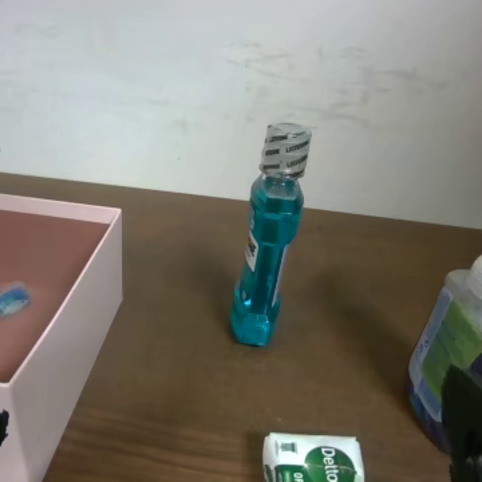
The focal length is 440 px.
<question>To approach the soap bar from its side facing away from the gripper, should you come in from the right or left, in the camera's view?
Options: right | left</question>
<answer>right</answer>
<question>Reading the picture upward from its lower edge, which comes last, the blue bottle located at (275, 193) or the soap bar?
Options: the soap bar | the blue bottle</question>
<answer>the blue bottle</answer>
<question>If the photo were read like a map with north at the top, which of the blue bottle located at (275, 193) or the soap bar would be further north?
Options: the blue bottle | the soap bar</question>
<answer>the blue bottle</answer>
